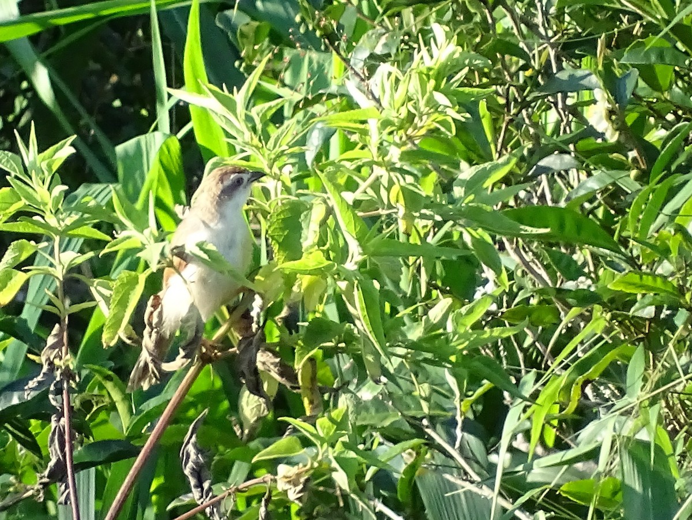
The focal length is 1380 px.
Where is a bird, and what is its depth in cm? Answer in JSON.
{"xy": [196, 276], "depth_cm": 72.0}
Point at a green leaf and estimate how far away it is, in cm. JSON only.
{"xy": [563, 226], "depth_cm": 72.4}
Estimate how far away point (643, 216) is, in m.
0.72
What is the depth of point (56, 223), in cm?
66.5
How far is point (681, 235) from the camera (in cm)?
75.0
